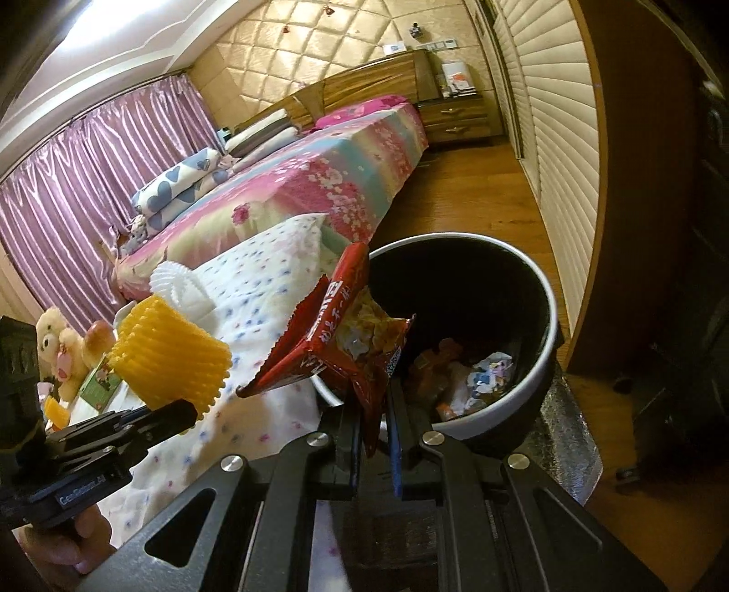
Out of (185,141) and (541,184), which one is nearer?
(541,184)

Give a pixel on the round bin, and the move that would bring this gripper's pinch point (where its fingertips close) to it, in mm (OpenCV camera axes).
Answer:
(545, 360), offset (103, -9, 14)

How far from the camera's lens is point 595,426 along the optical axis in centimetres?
41.4

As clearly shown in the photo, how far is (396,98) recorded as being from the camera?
165.5 cm

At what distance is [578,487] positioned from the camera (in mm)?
233

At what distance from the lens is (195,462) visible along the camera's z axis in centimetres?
15.1

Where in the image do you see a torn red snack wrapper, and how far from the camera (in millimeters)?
(337,346), 99 millimeters

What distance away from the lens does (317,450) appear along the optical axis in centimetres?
7.4

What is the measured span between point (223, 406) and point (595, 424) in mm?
651

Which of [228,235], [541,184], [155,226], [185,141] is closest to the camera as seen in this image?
[228,235]

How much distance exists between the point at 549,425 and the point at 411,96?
234.3 cm

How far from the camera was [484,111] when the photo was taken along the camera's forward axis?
1.530 metres

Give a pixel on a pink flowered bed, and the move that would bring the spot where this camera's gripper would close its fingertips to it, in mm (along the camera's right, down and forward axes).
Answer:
(292, 182), offset (-216, -399, 565)

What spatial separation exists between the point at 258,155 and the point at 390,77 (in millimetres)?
1223

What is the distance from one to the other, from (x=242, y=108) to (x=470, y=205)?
2740 millimetres

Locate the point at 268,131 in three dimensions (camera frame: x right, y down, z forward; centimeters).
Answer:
(-72.5, -129.4, 159.0)

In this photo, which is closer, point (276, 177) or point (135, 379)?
point (135, 379)

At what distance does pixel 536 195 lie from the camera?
102.4cm

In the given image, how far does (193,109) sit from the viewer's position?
6.696 ft

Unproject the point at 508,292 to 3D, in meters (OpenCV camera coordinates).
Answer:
(0.131, -0.021, 0.243)
